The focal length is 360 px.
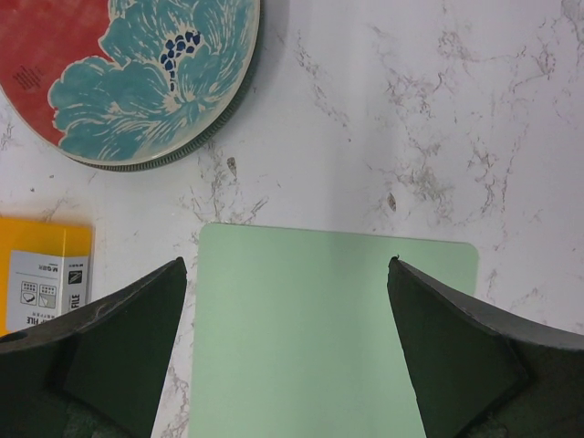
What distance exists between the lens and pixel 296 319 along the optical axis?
28.5 centimetres

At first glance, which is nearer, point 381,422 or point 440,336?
point 440,336

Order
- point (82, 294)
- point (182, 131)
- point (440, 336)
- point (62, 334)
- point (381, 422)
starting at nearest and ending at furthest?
point (62, 334)
point (440, 336)
point (182, 131)
point (381, 422)
point (82, 294)

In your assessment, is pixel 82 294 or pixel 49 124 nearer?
pixel 49 124

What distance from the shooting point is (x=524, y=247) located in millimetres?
259

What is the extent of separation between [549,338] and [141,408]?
10.7 centimetres

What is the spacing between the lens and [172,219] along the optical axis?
0.971 ft

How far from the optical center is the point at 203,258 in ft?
0.964

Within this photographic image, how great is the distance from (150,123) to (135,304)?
7.94 inches

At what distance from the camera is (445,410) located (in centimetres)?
9.6

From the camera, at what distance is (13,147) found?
12.38 inches

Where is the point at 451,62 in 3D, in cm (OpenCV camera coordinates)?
(11.8, -11.6, 26.0)

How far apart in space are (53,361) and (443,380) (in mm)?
93

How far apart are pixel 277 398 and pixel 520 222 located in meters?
0.231

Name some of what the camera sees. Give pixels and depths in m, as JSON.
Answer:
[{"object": "pale green flat rectangular mat", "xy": [328, 338], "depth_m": 0.282}, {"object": "white marble-patterned table", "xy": [411, 119], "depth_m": 0.266}, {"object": "orange rectangular mat", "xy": [36, 239], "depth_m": 0.298}]

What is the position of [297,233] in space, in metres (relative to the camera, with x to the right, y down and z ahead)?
(0.005, 0.010, 0.282)

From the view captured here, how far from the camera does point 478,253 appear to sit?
10.36 inches

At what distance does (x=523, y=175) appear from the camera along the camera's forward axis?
25.6 cm
